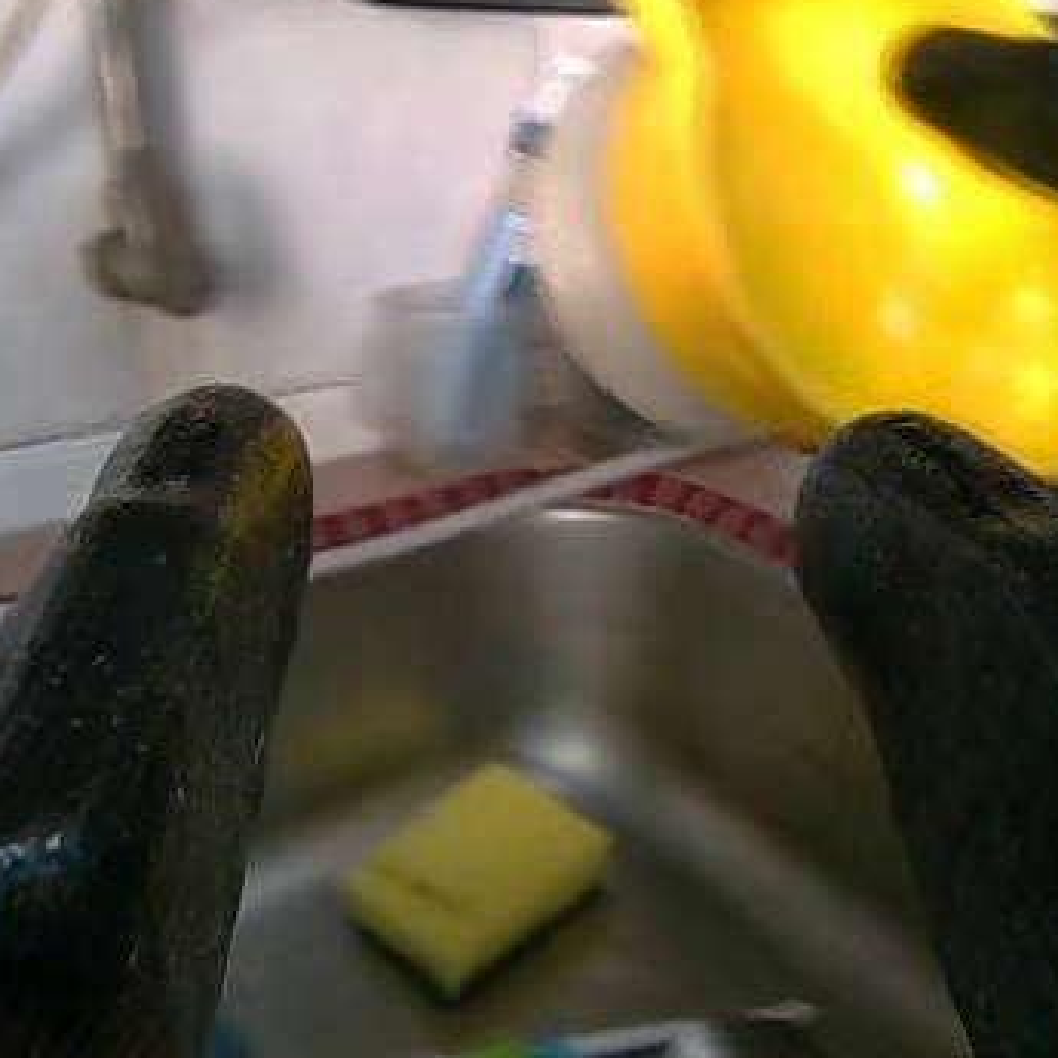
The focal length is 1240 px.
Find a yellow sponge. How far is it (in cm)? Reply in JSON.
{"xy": [479, 872], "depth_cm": 49.7}
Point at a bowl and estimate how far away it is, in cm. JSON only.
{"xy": [829, 157], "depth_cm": 25.8}
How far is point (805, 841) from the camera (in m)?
0.488
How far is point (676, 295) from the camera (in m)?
0.210
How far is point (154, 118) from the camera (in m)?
0.515
